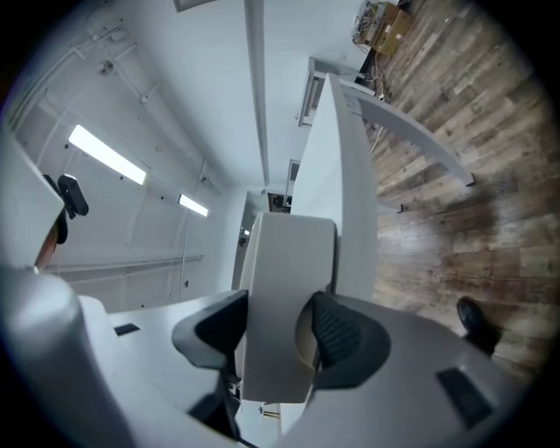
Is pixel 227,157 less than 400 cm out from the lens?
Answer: Yes.
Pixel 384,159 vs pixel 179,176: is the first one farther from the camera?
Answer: No.
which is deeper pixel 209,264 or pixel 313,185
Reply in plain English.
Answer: Pixel 209,264, by depth.
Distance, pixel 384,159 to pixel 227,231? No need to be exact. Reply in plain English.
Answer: It comes to 455 cm.
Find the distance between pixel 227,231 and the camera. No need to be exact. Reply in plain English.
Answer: Somewhere near 442 cm.
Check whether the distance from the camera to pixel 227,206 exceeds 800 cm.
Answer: No.
